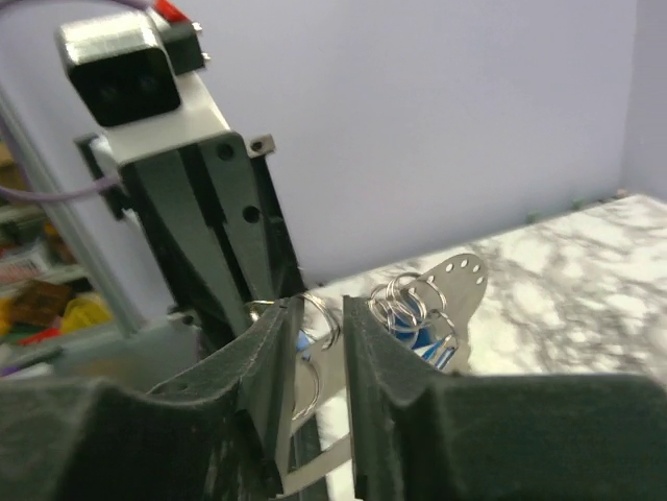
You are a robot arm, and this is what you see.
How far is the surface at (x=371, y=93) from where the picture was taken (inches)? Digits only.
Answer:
27.2
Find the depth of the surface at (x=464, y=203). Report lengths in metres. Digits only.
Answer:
0.818
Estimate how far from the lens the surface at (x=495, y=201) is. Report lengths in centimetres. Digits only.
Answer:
82.9
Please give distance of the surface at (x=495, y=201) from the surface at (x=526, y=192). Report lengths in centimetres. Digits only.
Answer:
6.9
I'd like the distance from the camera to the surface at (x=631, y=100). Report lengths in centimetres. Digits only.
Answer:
77.5
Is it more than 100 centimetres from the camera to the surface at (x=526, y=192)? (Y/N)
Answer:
N
